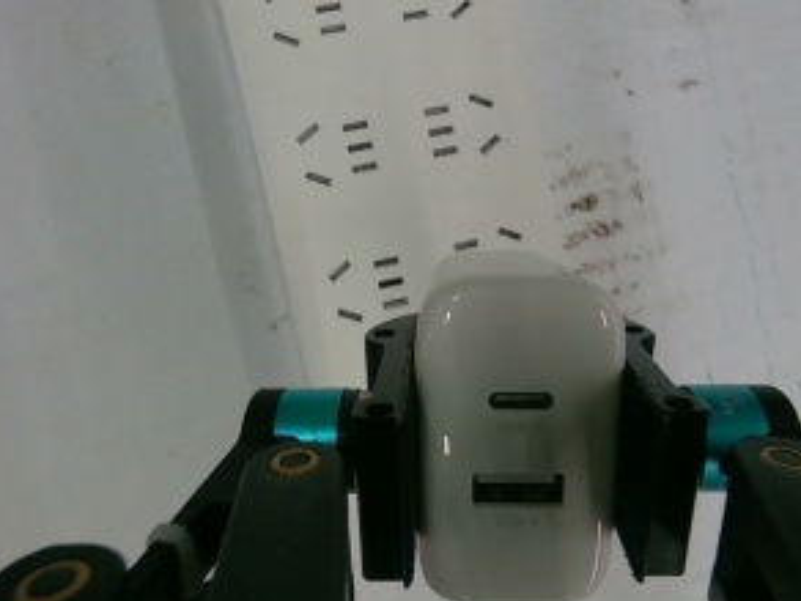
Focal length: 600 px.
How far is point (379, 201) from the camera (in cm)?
18.1
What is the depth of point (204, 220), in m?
0.202
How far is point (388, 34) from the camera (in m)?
0.179
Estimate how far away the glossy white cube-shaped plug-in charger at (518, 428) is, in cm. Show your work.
Physical size ≈ 2.9 cm
Edges: (421, 428), (615, 428)
Apparent size = 615 - 421 = 194 px
Distance = focal length × physical size / apparent size = 600 × 2.9 / 194 = 9.0 cm
